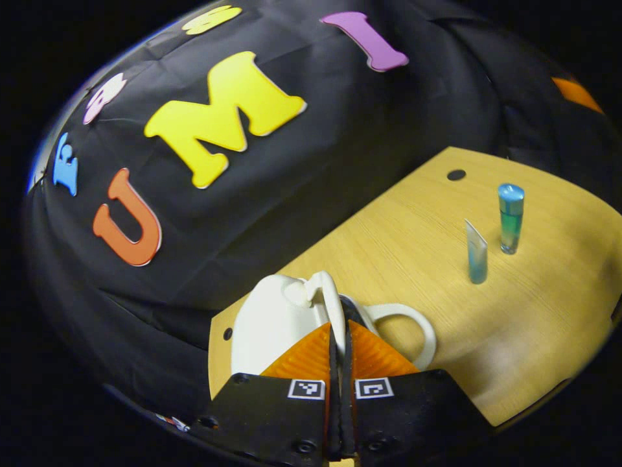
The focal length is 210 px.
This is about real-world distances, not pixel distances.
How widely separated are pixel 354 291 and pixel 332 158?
387 millimetres

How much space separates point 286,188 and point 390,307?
1.385ft

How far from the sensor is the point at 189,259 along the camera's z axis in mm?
604

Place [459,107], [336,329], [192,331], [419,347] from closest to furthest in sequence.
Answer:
[336,329] → [419,347] → [459,107] → [192,331]

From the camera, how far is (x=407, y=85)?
41.1cm

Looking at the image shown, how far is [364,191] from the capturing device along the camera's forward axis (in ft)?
1.928

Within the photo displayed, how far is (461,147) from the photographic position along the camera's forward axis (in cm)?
52.9

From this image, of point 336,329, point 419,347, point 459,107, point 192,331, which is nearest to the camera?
point 336,329

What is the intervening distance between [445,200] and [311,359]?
476 millimetres

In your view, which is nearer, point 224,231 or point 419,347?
point 419,347

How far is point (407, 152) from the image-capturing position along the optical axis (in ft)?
1.760

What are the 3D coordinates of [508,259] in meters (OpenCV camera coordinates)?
(0.317, 0.049, 0.217)

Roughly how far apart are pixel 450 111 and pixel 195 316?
1.304 m

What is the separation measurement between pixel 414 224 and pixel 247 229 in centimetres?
45.5

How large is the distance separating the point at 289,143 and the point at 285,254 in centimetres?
38.0

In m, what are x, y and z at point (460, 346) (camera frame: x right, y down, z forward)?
(0.197, 0.179, 0.184)

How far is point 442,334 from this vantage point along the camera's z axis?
0.714 ft

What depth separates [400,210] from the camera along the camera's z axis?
19.27 inches

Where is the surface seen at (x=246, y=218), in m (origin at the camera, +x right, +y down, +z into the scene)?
(-0.187, -0.049, 0.572)

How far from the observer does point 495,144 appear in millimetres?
518

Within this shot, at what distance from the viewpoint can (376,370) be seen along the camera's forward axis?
0.077 meters

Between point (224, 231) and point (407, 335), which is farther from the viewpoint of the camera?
point (224, 231)

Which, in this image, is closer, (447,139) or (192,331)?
(447,139)
